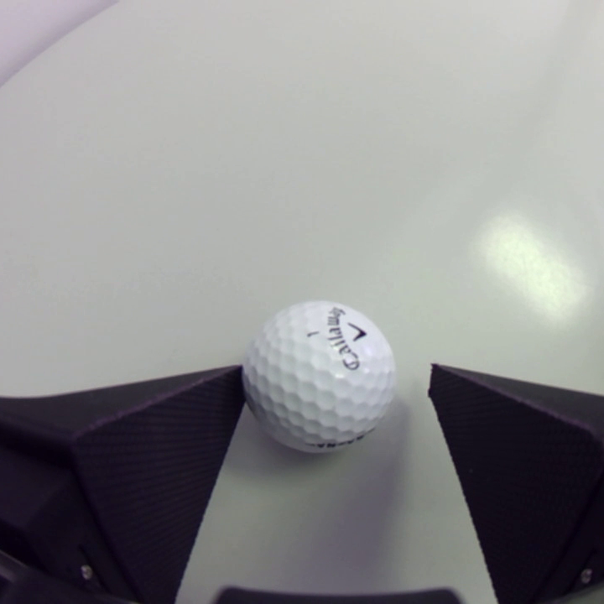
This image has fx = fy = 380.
Jaw opening for the white golf ball near (320, 372) (cm)? Digits only. 3.9
Where along the depth axis is the white golf ball near (320, 372), counting from the camera (cm)? Digits only. 8.8
